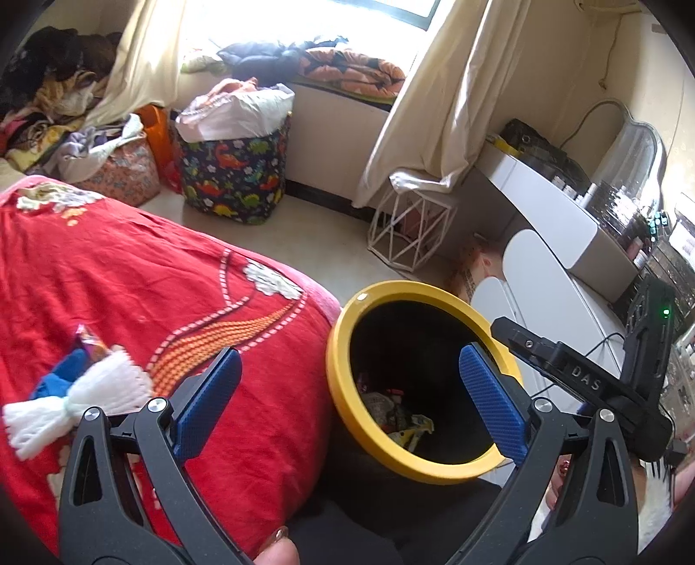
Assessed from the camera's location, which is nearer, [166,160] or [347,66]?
[347,66]

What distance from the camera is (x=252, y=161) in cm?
95.4

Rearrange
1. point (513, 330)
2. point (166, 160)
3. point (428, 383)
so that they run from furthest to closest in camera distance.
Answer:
point (166, 160), point (428, 383), point (513, 330)

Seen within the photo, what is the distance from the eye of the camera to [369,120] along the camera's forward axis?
1164 mm

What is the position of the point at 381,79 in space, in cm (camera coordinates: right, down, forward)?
(16.6, -96.0, 104.1)

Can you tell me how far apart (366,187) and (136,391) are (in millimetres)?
1216

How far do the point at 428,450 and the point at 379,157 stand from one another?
1119 mm

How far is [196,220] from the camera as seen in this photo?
1.094 metres

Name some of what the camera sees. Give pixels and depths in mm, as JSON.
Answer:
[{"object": "red bed", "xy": [152, 283], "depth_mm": 229}]

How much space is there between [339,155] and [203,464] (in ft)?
4.593

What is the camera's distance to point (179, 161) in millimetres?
969

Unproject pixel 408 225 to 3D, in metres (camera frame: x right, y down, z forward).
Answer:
(0.314, -0.260, 1.328)

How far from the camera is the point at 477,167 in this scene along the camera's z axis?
108.2 centimetres

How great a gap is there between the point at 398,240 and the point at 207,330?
1259mm

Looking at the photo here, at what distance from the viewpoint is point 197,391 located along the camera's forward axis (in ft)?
0.247

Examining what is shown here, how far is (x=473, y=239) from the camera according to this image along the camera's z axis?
1211 millimetres

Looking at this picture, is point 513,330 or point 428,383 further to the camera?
point 428,383

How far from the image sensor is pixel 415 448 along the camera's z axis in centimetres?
37.6
